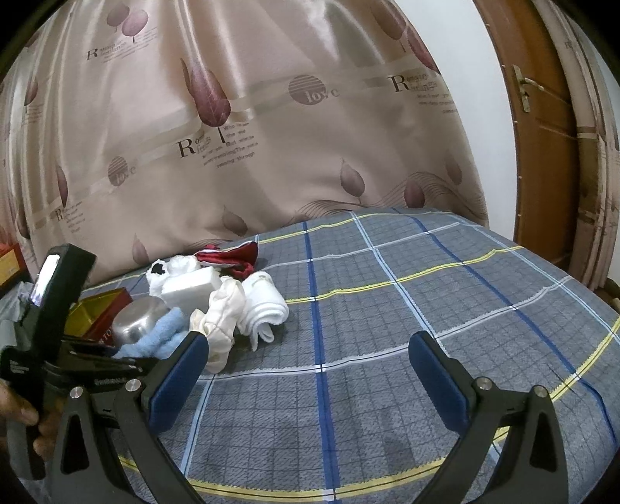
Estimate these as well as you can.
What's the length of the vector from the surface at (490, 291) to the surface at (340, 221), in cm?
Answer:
Somewhere around 32.4 centimetres.
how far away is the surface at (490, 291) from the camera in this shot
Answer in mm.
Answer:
Somewhere near 212 millimetres.
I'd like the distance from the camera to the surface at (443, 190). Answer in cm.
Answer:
50.8 centimetres or so.
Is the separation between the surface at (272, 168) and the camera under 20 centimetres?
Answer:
No.
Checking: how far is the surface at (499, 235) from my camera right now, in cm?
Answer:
The camera is 31.8 centimetres from the surface at (499, 235).
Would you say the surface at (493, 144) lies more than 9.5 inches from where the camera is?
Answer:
Yes.
